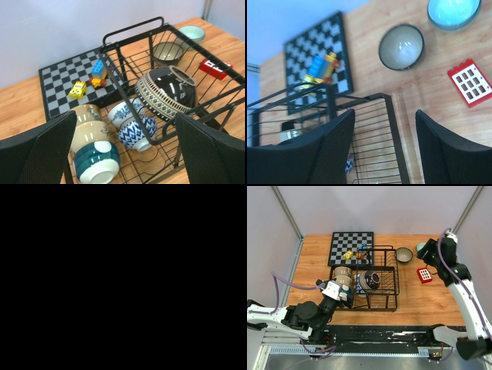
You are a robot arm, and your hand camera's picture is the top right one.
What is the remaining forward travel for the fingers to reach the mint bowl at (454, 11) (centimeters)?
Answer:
31.3 centimeters
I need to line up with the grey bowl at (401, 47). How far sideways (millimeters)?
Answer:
right: 33 millimeters
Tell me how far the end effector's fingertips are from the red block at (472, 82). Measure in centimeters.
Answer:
29.2 centimeters
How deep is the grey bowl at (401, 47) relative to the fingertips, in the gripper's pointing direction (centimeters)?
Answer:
31.6 centimeters
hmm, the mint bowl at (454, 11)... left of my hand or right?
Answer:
right
